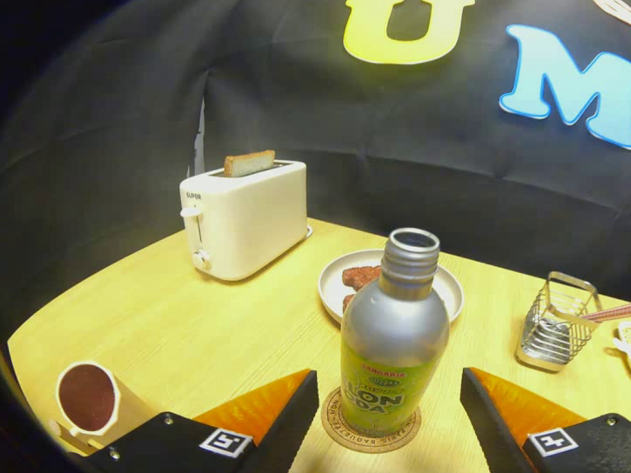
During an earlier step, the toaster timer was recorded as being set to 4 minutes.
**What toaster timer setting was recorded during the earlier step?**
4 minutes.

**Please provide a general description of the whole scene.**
A light wooden table stands before a dark backdrop decorated with large colourful letters. On it are a cream toaster holding bread, a metal bottle on a round coaster, a plate of browned food, a mug and a small wire basket. The two jaws of a gripper reach in from the bottom of the view.

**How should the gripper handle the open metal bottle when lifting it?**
Grasp it gently around the body and keep it upright, as it has no cap and may contain liquid.

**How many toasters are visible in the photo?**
One toaster.

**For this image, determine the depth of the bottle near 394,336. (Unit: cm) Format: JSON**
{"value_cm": 11.7}

